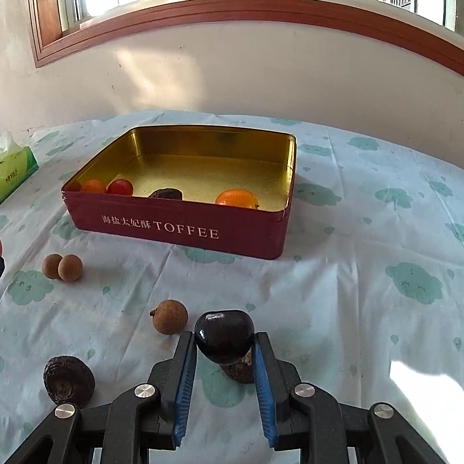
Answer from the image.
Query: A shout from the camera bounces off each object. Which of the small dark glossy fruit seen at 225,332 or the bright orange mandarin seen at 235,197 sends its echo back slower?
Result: the bright orange mandarin
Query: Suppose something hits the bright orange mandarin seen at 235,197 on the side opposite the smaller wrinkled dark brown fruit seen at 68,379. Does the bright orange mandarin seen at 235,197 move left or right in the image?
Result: left
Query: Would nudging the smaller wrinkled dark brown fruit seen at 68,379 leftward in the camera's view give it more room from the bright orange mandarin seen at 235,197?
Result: yes
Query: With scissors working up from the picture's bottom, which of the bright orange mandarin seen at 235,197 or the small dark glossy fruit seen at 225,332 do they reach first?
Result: the small dark glossy fruit
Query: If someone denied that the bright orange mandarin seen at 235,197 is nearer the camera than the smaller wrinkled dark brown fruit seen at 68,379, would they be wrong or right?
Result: right
